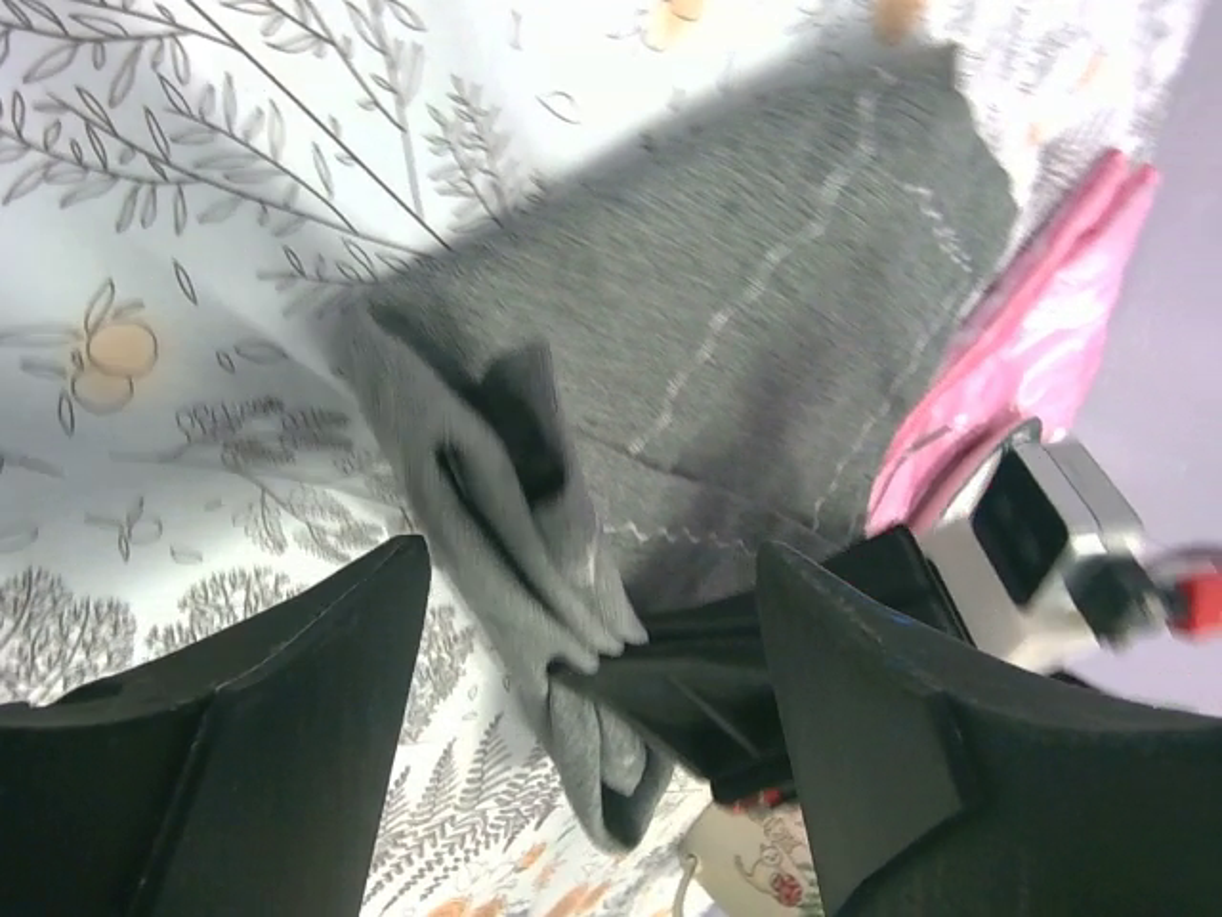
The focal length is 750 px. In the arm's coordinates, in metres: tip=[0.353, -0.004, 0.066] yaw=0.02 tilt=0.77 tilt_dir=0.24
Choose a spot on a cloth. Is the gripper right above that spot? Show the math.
Cloth: pixel (745, 297)
Going straight down, the gripper lands at: (487, 473)
Gap right in the image: about 0.097 m
Gap up in the image: about 0.005 m
Image right, in the arm's axes = (cos(yaw), sin(yaw)) = (cos(0.02), sin(0.02)) = (1.000, 0.020)
Image up, in the arm's axes = (-sin(yaw), cos(yaw)) = (-0.020, 1.000)
Move = gap right * image right + gap up * image up = 0.097 * (1.000, 0.020) + 0.005 * (-0.020, 1.000) = (0.097, 0.007) m
New position = tip + move = (0.353, -0.004) + (0.097, 0.007) = (0.450, 0.003) m
Length of the move = sqrt(0.097^2 + 0.007^2) = 0.097 m
Lined up (within 0.02 m)? 0.097 >= 0.02, so no
